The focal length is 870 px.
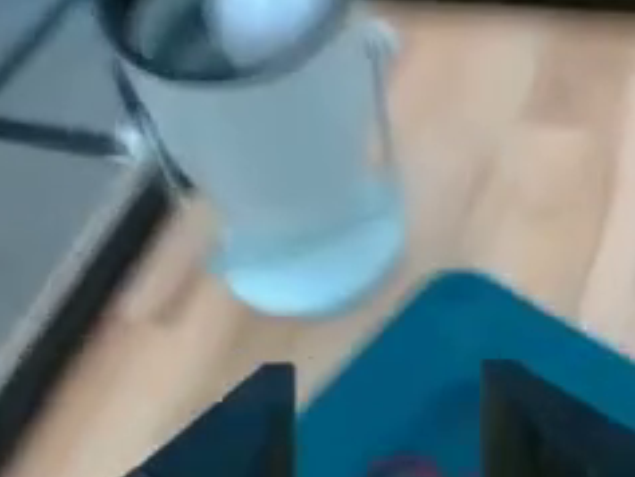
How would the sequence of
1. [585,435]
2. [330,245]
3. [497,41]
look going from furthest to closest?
[497,41] > [330,245] > [585,435]

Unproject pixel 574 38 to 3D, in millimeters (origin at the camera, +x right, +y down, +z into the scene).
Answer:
(164, -128, 557)

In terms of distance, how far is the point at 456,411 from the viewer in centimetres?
39.7

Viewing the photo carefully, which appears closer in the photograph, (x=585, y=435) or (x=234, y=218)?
(x=585, y=435)

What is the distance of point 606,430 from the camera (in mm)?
85

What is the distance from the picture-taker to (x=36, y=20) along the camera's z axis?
2417 mm

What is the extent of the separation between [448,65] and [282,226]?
19.2 centimetres

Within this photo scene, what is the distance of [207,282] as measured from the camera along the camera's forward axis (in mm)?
489

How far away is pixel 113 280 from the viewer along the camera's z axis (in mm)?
502

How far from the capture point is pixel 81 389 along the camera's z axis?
18.08 inches

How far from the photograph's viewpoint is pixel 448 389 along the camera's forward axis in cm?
40.3

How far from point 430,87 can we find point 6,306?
1.373 m

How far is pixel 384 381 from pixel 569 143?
0.208 m

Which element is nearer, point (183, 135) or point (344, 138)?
point (183, 135)

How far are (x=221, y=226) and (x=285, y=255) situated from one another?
0.058 m

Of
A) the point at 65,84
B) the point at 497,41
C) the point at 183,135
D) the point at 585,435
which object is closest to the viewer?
the point at 585,435

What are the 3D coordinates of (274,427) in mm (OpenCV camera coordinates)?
(-4, 19, 86)

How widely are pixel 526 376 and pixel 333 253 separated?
36.7 centimetres

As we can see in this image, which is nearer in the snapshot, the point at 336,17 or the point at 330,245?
the point at 336,17

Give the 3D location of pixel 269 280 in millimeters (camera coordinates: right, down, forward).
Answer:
(-26, 22, 466)

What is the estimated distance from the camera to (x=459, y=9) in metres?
0.603

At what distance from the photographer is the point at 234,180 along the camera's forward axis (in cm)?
39.2

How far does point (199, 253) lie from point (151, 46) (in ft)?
0.541
